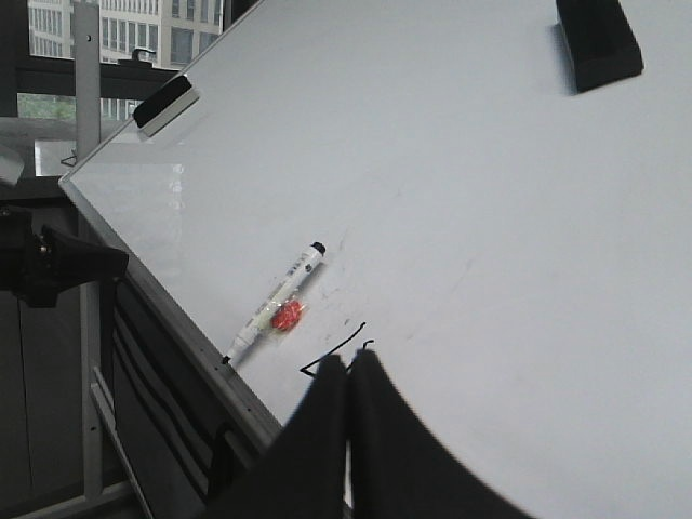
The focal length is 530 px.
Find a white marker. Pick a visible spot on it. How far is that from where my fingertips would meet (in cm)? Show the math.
Where the fingertips would meet: at (353, 392), depth ≈ 11.7 cm
White marker: at (310, 258), depth ≈ 45.2 cm
Ahead = object depth − fingertip depth = 45.2 − 11.7 = 33.5 cm
Right of the fingertips ≈ -3.4 cm
Down from the fingertips ≈ -2.3 cm
Straight-line distance = √(ahead² + right² + down²) = √(33.5² + (-3.4)² + (-2.3)²) = 33.8 cm
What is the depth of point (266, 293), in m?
0.488
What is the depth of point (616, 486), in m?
0.273
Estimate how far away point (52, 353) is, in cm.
108.9
